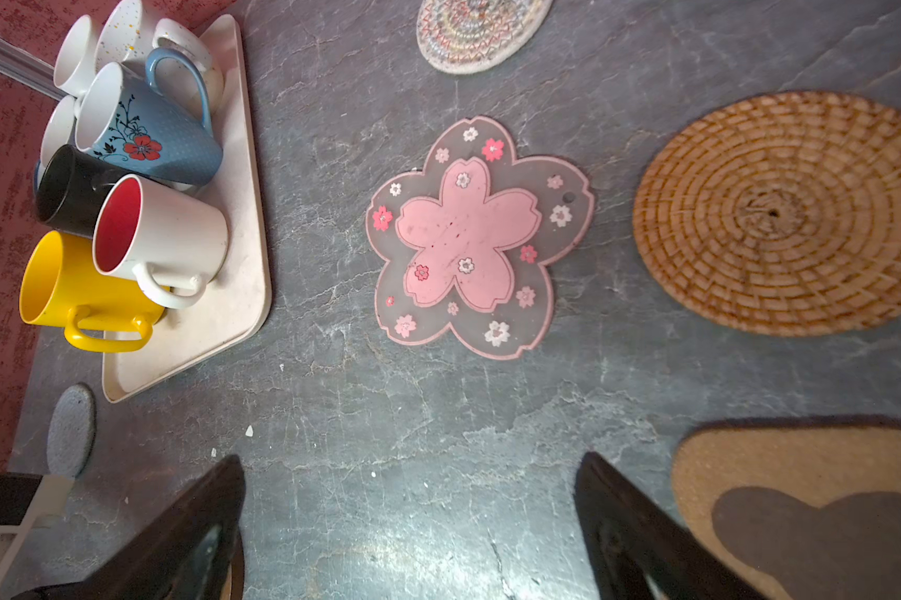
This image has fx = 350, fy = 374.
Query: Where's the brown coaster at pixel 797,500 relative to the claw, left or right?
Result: Right, no doubt.
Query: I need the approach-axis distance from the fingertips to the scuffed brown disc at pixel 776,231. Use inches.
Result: 3.4 inches or so.
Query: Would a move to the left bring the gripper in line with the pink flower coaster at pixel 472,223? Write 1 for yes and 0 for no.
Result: 0
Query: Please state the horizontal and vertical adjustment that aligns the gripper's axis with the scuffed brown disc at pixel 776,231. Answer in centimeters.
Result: You'd move 16.9 centimeters to the right and 3.3 centimeters up.
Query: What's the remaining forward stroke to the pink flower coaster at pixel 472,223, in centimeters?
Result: 16.1 centimeters ahead.
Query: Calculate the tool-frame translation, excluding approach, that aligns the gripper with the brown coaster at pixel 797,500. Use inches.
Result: Aligning the claw with the brown coaster at pixel 797,500 in the gripper's own frame takes 6.2 inches to the right and 1.9 inches down.
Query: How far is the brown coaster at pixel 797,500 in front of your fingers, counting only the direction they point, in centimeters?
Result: Looks like 2.4 centimeters.
